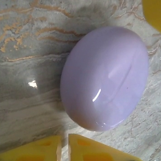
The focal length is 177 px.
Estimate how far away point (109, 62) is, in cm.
6.7
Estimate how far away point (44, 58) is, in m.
0.07
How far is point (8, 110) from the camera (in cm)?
6.9
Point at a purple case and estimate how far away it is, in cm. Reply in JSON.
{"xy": [104, 78], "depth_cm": 6.8}
